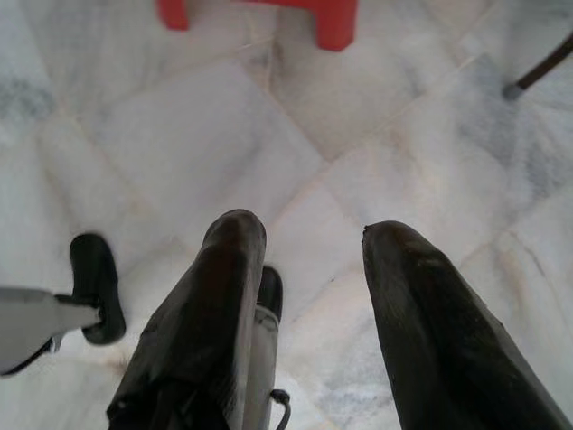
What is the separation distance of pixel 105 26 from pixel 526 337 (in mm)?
918

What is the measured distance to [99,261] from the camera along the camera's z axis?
0.62 meters

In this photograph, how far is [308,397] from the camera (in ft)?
2.09

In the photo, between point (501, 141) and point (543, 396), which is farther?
point (501, 141)

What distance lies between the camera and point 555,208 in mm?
636

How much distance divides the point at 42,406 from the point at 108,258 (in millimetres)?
293

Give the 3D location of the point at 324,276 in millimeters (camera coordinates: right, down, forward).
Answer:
(66, 107, 633)

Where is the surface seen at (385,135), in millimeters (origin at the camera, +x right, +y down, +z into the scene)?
(172, -139, 634)

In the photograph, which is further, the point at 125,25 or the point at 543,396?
the point at 125,25

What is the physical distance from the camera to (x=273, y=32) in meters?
0.63

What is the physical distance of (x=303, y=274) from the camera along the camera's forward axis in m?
0.63

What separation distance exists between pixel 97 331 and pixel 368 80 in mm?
622

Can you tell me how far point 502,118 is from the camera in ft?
2.08

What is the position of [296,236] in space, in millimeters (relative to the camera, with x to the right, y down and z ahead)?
(18, 37, 633)

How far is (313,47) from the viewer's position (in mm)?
632

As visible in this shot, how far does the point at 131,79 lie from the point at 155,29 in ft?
0.32

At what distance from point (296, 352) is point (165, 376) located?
23.23 inches

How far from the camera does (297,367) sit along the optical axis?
63.6cm

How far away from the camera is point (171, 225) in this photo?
637 millimetres

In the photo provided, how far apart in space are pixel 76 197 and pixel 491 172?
0.73 meters
